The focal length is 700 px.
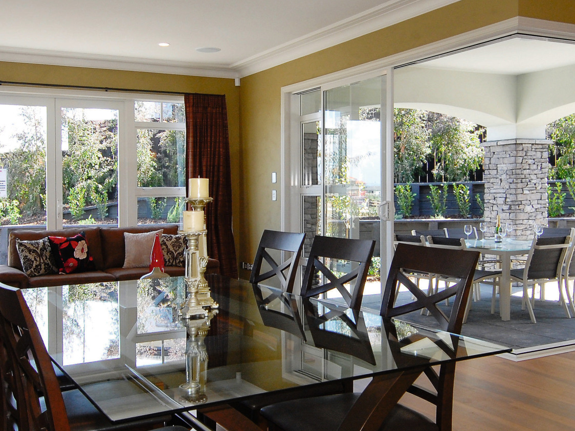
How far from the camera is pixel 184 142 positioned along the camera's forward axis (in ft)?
25.6

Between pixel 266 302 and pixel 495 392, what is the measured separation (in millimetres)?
1703

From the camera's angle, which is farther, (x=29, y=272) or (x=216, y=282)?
(x=29, y=272)

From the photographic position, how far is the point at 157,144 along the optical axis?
769 centimetres

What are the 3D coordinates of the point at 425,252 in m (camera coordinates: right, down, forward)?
(0.48, 0.13, 2.45)

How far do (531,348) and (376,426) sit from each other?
3553mm

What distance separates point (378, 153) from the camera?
5.65m

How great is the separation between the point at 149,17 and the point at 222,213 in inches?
108

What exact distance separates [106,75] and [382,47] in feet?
10.8

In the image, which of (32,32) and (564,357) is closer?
(564,357)

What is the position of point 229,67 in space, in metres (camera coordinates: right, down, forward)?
(-0.66, -1.68, 7.85)

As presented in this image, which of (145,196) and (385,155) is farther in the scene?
(145,196)

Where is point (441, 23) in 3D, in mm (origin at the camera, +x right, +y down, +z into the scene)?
(1070, -1339, 4831)

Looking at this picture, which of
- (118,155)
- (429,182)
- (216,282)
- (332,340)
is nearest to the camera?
(332,340)

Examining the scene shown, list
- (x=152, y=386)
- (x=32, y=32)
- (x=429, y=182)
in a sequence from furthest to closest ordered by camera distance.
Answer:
(x=429, y=182) > (x=32, y=32) > (x=152, y=386)

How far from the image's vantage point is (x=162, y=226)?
7353 millimetres

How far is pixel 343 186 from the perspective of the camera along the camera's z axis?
6.17 meters

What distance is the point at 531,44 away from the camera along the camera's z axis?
7.33 meters

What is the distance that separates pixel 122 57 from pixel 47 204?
172cm

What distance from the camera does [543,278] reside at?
20.0 ft

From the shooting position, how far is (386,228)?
17.9 feet

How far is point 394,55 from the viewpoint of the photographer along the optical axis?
17.4ft

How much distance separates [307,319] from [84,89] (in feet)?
18.0
